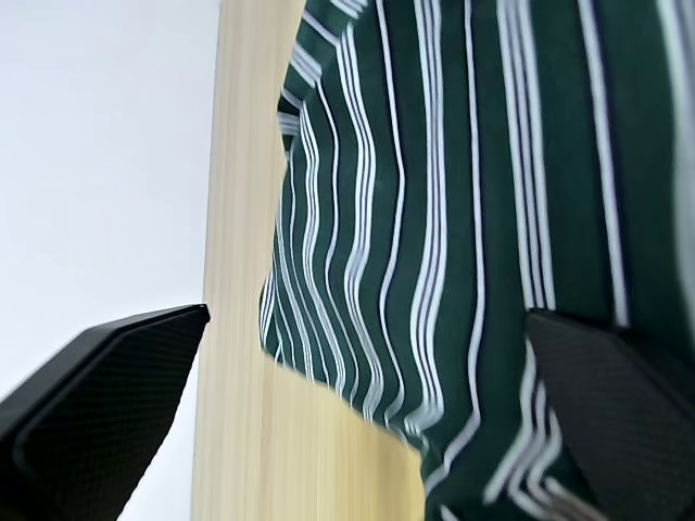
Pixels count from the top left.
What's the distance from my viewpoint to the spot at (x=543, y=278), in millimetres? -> 84 millimetres
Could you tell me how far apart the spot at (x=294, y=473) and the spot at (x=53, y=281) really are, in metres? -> 0.623 metres
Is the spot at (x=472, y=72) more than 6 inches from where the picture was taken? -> no
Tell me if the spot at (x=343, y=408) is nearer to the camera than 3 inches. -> no
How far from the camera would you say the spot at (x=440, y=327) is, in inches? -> 4.9 inches
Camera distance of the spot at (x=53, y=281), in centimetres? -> 59.3 centimetres
